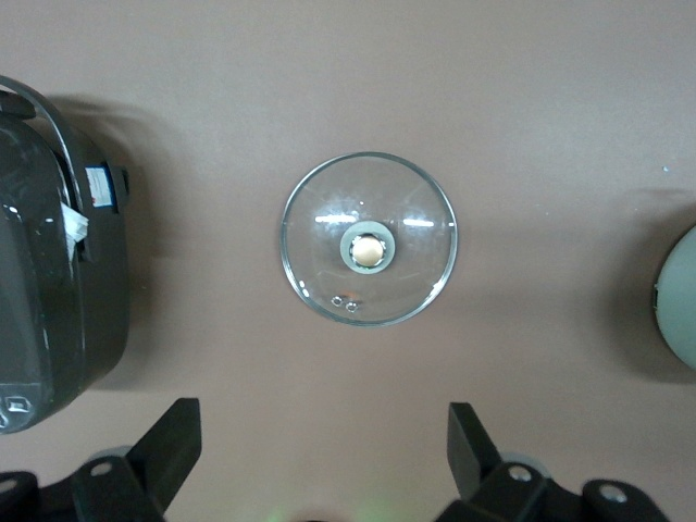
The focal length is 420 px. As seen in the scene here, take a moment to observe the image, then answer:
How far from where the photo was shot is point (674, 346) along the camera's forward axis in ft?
1.829

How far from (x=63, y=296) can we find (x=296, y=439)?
0.376 meters

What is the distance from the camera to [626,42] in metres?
0.519

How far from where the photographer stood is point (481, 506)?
3.49 inches

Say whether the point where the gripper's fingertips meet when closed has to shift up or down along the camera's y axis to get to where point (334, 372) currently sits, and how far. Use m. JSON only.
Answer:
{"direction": "down", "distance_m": 0.094}

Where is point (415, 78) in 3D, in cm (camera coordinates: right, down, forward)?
(8.2, -23.7, 53.3)

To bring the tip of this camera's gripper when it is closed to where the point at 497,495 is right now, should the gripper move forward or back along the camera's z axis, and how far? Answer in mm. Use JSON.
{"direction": "back", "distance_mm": 68}

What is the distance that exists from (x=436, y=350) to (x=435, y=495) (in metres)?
0.239

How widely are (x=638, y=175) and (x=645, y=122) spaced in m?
0.067

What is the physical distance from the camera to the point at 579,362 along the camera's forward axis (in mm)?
603

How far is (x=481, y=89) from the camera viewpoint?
0.534 meters

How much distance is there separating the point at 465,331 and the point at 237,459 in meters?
0.400

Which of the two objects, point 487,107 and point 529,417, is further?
point 529,417

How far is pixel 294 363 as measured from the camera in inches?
24.22

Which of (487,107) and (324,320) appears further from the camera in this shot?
(324,320)

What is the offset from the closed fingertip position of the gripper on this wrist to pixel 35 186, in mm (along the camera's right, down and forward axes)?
(-305, -141, 252)

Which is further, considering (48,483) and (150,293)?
(48,483)

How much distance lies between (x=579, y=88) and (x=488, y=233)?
0.212 meters

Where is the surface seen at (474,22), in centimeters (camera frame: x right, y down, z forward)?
(15.3, -30.2, 51.8)

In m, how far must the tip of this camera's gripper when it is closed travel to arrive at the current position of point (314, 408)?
0.490

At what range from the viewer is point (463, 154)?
55.0 cm

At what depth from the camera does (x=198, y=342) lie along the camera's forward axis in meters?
0.613

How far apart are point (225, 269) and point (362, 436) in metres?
0.321

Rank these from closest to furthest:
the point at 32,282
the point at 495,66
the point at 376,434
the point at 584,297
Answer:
1. the point at 32,282
2. the point at 495,66
3. the point at 584,297
4. the point at 376,434

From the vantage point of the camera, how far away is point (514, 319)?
0.593 metres

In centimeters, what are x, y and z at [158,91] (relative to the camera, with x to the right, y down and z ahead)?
(-25.1, -22.6, 54.3)

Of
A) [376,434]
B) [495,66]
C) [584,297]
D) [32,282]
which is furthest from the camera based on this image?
[376,434]
